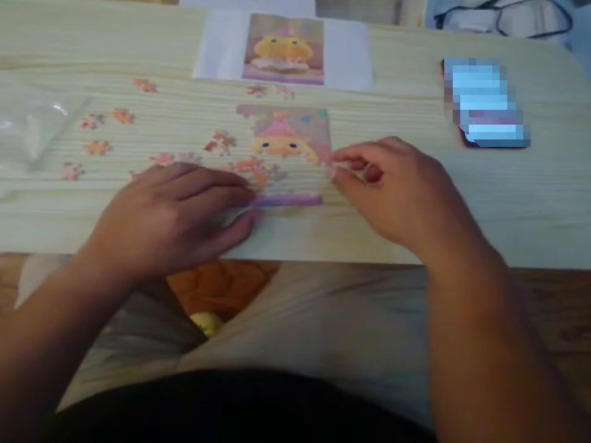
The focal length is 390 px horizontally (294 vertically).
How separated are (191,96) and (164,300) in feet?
1.10

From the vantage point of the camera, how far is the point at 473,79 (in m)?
0.44

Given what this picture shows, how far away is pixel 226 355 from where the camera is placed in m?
0.47

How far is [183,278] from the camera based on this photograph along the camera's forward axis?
1085 millimetres

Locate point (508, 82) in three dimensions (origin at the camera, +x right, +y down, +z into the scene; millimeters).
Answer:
(265, -224, 450)

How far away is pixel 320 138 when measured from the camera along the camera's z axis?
15.88 inches

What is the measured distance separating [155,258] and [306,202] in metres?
0.15

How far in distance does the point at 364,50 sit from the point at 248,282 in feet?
2.58

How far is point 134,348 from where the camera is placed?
0.48 metres

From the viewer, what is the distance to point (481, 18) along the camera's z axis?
0.64m

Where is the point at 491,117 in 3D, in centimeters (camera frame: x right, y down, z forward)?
(21.7, -15.0, 41.4)

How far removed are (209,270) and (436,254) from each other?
83.7 centimetres

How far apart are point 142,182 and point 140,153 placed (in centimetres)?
8.3

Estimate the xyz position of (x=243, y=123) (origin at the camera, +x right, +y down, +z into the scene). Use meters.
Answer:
(-0.055, -0.135, 0.392)

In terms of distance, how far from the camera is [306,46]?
0.42 m

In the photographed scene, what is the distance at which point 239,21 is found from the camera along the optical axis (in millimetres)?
472

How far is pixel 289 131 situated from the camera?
0.40 meters
